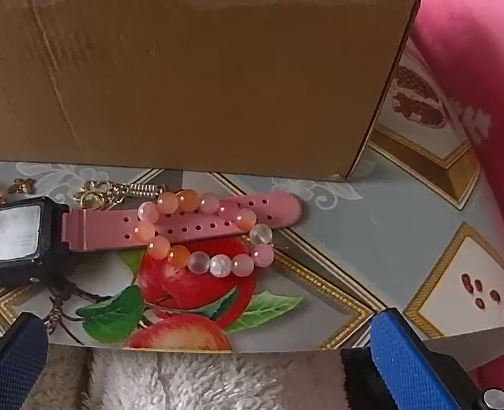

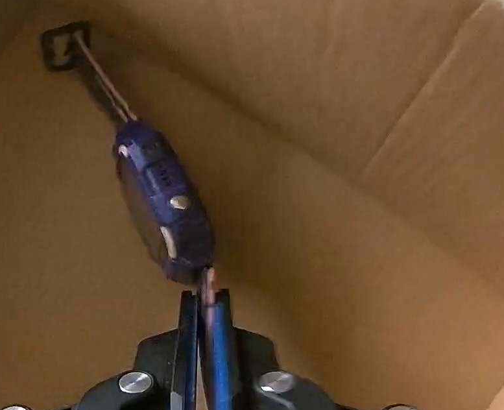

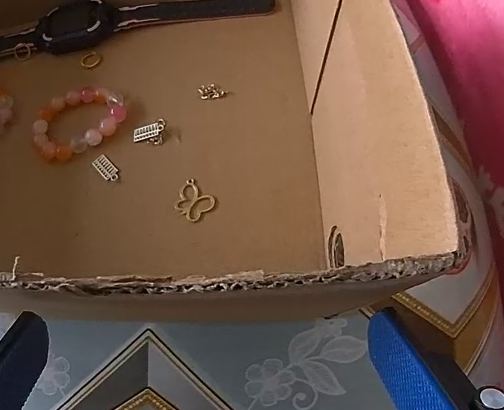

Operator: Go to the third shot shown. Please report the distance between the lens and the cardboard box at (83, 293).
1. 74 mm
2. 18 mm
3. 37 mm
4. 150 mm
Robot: 1. 74 mm
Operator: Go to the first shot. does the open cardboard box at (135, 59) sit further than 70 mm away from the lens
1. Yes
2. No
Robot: 1. Yes
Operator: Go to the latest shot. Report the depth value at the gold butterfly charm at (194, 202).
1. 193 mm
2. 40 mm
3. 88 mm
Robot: 1. 193 mm
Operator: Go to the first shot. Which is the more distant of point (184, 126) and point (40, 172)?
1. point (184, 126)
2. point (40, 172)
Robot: 2. point (40, 172)
